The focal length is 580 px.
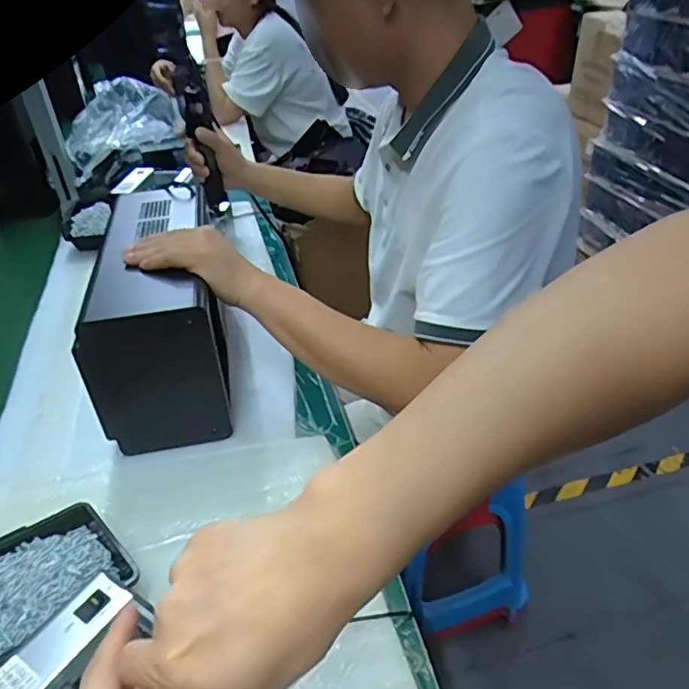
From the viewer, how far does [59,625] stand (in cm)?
38.0

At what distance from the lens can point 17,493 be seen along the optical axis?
0.656 metres

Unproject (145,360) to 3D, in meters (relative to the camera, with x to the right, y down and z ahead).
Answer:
(-0.215, 0.018, 0.627)

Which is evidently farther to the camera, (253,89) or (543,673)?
(253,89)

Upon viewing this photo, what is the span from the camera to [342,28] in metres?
0.705

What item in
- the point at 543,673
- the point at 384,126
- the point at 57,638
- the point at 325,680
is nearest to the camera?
the point at 57,638

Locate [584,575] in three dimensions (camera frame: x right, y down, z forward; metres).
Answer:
(0.565, 0.543, 1.365)

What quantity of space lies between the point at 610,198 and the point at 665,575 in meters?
1.354

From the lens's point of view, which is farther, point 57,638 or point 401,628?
point 401,628

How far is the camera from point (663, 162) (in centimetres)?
189.1

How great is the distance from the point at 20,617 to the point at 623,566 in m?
1.339

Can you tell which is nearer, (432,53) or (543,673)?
(432,53)

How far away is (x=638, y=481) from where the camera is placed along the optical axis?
151.9 centimetres

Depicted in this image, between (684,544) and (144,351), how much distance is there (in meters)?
1.385

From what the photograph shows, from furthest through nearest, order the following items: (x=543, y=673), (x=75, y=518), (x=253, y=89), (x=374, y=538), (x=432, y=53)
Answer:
(x=253, y=89) > (x=543, y=673) > (x=432, y=53) > (x=75, y=518) > (x=374, y=538)

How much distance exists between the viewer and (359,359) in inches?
24.45

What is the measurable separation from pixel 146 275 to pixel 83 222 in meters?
0.577

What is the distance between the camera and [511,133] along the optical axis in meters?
0.599

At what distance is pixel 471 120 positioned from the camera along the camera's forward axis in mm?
622

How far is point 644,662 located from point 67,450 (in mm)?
1293

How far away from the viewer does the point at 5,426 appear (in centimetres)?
75.0

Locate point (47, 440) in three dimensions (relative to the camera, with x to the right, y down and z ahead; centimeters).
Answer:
(-37.0, 11.9, 72.0)

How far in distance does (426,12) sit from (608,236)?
1.819 m
